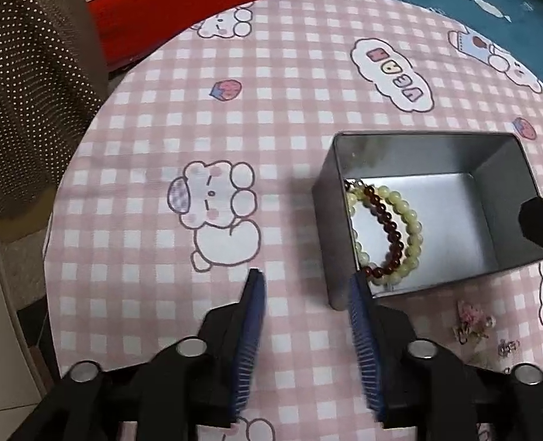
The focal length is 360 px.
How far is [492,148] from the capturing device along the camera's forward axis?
0.738 feet

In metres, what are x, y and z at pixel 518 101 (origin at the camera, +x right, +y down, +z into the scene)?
(0.267, -0.126, 0.307)

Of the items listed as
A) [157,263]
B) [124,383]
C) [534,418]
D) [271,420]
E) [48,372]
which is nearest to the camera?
[534,418]

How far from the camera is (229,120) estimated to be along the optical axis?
0.271 meters

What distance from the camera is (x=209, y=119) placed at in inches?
10.62

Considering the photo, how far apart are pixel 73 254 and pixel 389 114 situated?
0.272 m

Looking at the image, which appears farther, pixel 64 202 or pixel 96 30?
pixel 96 30

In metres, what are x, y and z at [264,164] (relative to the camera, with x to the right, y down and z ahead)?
(-0.006, -0.041, 0.260)

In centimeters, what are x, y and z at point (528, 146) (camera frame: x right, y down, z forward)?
(25.6, -7.0, 28.8)

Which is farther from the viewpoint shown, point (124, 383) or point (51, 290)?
point (51, 290)

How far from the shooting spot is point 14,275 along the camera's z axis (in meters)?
0.845

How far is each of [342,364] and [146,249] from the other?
0.488ft

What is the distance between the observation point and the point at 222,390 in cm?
7.6

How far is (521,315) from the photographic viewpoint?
0.232 metres

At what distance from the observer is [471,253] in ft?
0.806

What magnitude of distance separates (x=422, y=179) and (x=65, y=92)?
0.588m

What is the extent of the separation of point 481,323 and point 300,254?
148 millimetres

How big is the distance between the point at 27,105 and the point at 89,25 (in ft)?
1.367

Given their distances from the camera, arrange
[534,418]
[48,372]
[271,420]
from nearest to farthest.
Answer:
[534,418]
[271,420]
[48,372]

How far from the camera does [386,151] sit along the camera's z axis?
0.717ft

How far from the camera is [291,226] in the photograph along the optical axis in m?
0.246

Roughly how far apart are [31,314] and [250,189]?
0.919m

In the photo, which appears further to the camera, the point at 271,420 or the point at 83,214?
the point at 83,214
